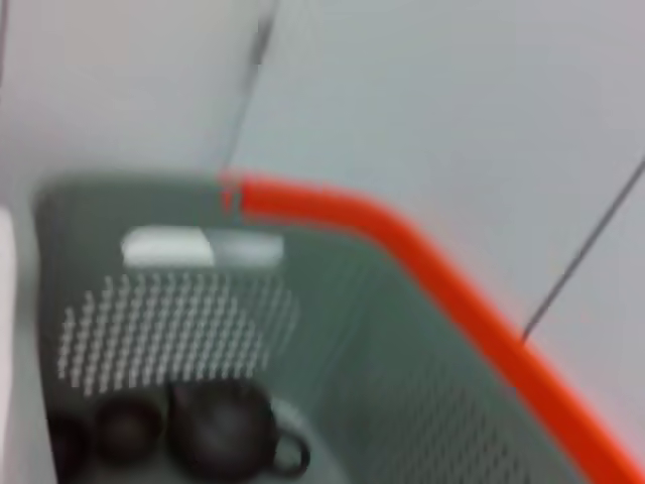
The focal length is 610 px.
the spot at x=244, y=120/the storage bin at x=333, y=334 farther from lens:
The spot at x=244, y=120.
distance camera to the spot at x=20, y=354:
25.0 cm.
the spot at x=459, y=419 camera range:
38.9 cm.
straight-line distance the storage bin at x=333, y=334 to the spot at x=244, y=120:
34.2 cm.
